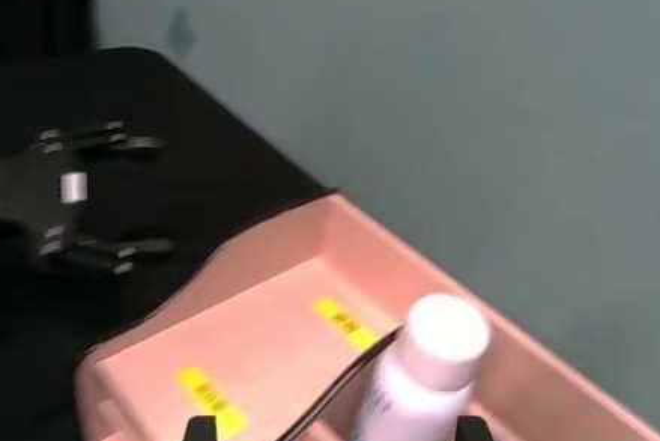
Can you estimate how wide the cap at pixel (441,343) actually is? Just about 3.1 centimeters.
